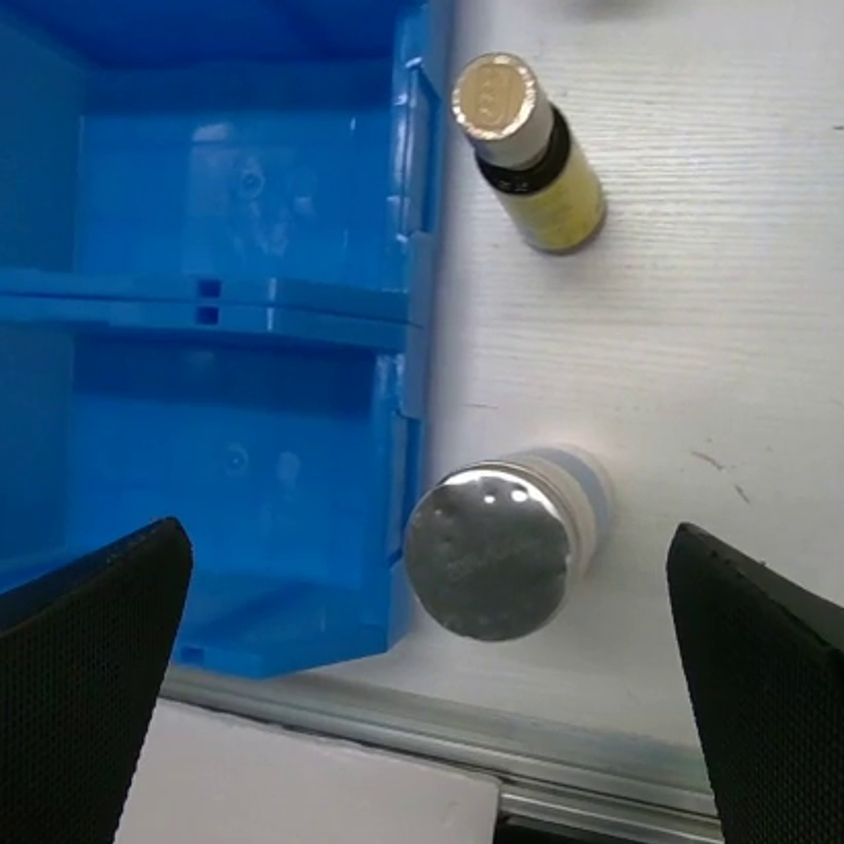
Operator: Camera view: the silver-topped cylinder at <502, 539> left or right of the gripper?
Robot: Right
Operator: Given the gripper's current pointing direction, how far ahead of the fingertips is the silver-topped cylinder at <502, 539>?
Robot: 5.8 cm
